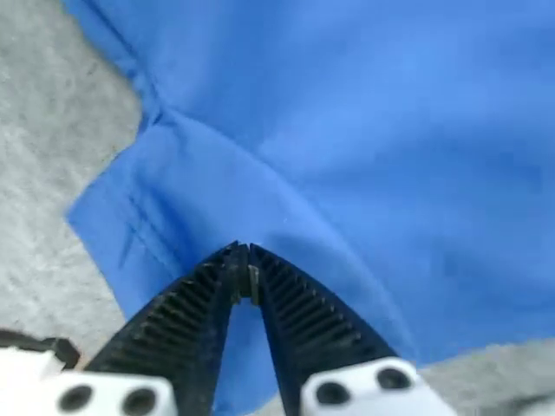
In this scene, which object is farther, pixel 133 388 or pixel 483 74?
pixel 483 74

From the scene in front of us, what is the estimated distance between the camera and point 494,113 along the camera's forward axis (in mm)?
123

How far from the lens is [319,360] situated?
8.3 centimetres

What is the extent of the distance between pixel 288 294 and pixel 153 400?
42 mm

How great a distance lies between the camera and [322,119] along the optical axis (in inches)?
4.89

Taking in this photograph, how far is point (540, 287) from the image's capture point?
0.480 ft

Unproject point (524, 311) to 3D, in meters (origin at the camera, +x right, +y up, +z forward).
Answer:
(0.096, -0.042, 0.151)

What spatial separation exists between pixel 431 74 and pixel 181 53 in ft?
0.24

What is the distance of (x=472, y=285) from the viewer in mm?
147

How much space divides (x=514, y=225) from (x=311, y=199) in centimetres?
7.2

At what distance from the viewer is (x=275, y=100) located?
0.12 meters

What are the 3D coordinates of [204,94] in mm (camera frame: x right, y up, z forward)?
(-21, 33, 121)

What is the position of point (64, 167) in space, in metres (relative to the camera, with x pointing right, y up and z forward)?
(-0.071, 0.012, 0.134)

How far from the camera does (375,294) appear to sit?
14.6cm

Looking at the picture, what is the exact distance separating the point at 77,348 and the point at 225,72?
0.446ft

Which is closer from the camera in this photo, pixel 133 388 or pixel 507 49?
pixel 133 388

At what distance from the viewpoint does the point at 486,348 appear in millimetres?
169

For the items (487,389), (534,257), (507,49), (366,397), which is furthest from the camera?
(487,389)

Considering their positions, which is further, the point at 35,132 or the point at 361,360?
the point at 35,132

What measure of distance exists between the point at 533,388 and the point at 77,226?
0.680ft

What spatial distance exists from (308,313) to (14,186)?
112 millimetres

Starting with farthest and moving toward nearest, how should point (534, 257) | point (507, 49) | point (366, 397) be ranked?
point (534, 257)
point (507, 49)
point (366, 397)

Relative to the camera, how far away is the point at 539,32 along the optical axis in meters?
0.11
